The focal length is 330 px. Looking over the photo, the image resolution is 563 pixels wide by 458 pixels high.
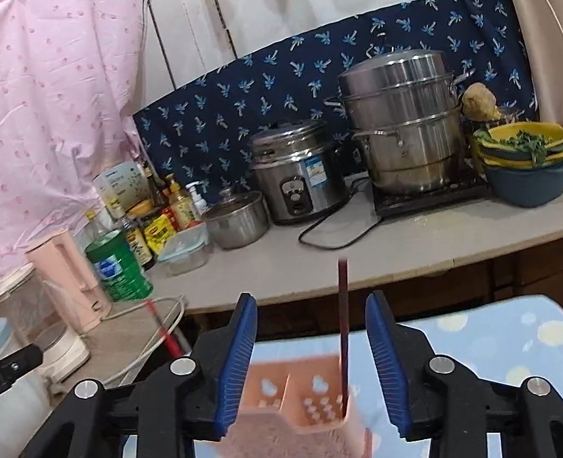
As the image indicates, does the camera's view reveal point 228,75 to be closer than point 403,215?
No

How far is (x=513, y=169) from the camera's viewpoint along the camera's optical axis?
54.3 cm

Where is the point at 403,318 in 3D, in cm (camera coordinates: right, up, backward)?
(28.3, -21.1, -72.6)

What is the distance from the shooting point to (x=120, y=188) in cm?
110.1

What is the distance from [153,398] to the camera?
0.220 feet

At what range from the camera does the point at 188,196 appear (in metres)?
1.12

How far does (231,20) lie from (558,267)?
4.292 ft

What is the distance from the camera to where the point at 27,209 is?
0.71 metres

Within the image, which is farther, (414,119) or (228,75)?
(228,75)

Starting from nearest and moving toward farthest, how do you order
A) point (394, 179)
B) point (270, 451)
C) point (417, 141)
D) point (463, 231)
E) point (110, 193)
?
point (270, 451) < point (463, 231) < point (417, 141) < point (394, 179) < point (110, 193)

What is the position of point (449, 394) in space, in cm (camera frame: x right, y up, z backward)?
(3.8, -3.9, -6.3)

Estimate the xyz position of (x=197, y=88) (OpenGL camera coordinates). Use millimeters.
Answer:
(-305, 493, -1087)

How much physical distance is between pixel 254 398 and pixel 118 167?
106.5cm

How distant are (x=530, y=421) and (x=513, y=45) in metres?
1.10

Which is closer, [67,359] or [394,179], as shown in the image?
[67,359]

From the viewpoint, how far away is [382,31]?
875 mm

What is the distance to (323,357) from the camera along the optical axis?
29.7 cm

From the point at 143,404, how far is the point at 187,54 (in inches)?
52.67

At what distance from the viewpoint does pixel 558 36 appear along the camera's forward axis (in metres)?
0.59

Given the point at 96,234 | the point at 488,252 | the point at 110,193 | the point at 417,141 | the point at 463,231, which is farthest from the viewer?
the point at 110,193

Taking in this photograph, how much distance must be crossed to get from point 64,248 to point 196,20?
956 mm

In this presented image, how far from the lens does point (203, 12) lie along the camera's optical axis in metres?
1.06

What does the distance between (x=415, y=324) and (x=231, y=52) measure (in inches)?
43.20
